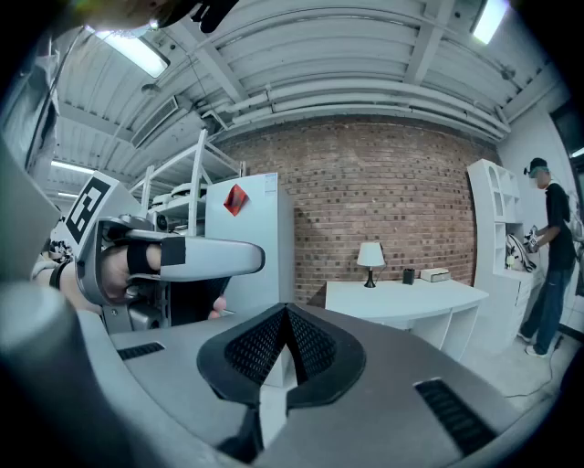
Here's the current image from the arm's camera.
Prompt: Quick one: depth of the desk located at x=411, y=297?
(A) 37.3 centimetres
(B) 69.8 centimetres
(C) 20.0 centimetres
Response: B

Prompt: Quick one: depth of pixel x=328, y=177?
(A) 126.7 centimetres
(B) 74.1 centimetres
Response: A

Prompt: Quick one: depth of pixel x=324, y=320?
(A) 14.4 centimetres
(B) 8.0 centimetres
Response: B

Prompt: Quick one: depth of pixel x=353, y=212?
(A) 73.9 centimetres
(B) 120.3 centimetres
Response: B

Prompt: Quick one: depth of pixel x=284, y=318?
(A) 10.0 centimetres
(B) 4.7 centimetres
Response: A

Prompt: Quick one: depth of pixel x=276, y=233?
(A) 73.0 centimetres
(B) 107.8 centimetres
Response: A

